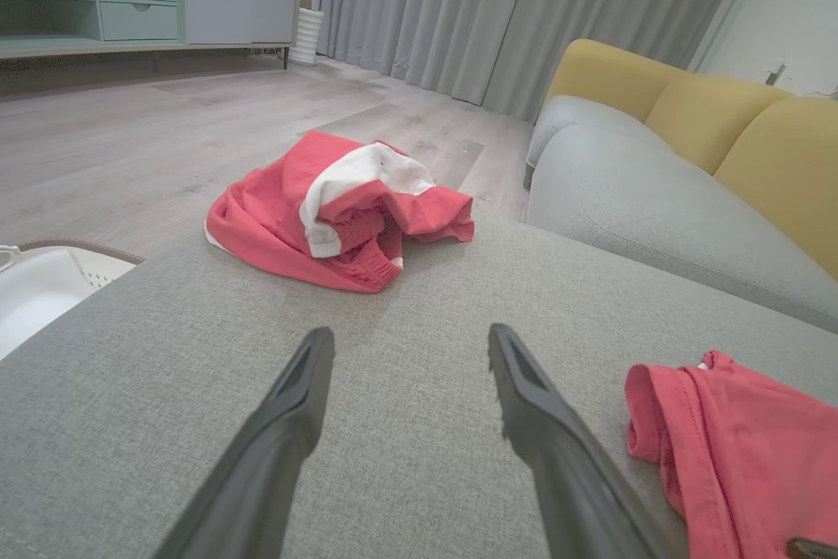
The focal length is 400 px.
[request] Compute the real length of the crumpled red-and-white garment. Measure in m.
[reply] ~0.220m.
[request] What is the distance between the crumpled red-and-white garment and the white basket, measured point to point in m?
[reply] ~0.603m.
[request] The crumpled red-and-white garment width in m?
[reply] ~0.098m.
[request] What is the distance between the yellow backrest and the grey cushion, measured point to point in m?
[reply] ~1.395m.
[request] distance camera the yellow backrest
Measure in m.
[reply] ~0.935m.
